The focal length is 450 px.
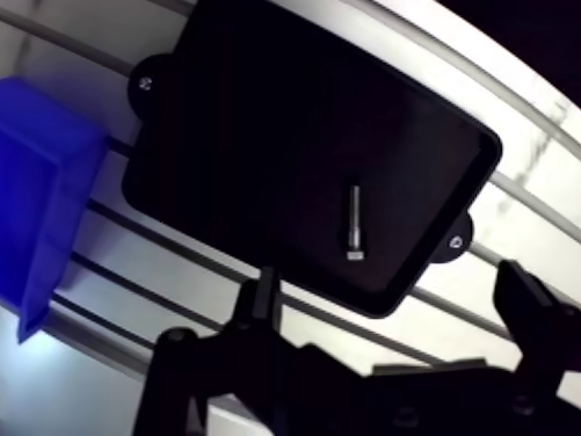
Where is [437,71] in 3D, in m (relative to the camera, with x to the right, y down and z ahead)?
(0.088, -0.088, 0.247)

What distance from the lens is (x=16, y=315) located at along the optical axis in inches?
13.05

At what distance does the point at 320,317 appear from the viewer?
326mm

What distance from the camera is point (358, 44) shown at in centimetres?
24.4

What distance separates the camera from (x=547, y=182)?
269mm

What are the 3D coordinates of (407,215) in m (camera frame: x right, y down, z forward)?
(0.075, -0.002, 0.278)

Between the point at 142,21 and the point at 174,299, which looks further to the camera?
the point at 174,299

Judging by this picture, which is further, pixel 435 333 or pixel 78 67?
pixel 435 333

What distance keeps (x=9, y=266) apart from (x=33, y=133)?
153 mm

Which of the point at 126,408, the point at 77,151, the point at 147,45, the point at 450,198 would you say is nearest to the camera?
the point at 77,151

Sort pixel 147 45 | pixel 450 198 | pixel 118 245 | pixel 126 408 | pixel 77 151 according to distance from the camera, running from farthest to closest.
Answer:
pixel 126 408
pixel 118 245
pixel 450 198
pixel 147 45
pixel 77 151

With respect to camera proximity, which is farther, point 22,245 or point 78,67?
point 22,245

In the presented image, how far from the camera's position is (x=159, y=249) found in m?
0.309

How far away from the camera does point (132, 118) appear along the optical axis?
10.65 inches

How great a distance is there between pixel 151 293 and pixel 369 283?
16.5 cm

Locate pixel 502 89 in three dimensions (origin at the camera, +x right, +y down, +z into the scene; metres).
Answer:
(0.134, -0.082, 0.252)

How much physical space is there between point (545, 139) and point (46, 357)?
440 millimetres

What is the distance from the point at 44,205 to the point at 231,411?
231mm

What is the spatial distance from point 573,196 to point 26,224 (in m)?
0.408

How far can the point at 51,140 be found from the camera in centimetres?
21.8

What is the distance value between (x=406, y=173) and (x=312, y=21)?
0.354 ft

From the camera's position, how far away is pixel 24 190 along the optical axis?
11.38 inches

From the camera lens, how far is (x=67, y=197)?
0.242 m
